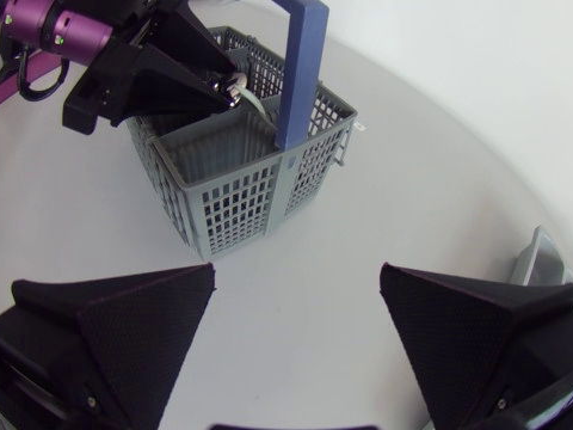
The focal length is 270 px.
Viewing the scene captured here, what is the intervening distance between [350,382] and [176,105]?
0.258 m

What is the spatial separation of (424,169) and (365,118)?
0.124 m

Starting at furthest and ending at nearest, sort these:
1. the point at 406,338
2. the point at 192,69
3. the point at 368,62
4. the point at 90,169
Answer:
the point at 368,62, the point at 90,169, the point at 192,69, the point at 406,338

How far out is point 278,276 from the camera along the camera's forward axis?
0.804 ft

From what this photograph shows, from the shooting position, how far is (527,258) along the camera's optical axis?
0.250 m

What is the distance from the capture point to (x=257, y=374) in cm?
19.4

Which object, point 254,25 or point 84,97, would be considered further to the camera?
point 254,25

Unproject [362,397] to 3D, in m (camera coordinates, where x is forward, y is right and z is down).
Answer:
(0.192, 0.063, 0.161)

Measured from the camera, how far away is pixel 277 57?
0.775 ft

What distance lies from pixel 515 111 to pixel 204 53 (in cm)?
57.8

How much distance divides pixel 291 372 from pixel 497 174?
0.500 metres

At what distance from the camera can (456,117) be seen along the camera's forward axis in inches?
19.56

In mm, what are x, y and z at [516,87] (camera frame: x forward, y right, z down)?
(351, 459, -250)

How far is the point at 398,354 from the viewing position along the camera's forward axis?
0.711 ft

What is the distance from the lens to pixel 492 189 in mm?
378

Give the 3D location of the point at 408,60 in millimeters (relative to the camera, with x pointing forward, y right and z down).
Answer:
(503, 277, -353)

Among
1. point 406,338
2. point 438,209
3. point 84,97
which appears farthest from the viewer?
point 438,209

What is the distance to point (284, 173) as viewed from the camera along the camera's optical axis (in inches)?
7.22

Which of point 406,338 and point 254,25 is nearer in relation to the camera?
point 406,338

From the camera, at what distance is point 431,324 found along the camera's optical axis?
0.072 metres

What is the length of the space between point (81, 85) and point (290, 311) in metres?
0.232

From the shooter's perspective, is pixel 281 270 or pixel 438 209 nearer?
pixel 281 270

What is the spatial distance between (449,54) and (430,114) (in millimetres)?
152
